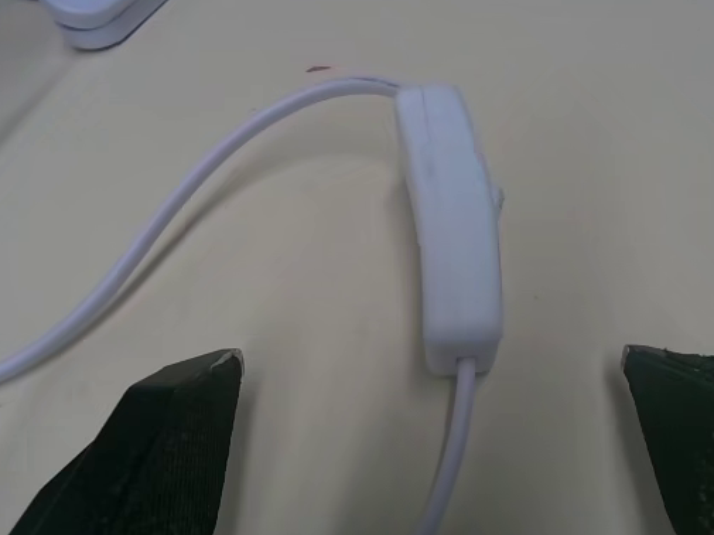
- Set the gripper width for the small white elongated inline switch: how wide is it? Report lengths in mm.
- 15 millimeters
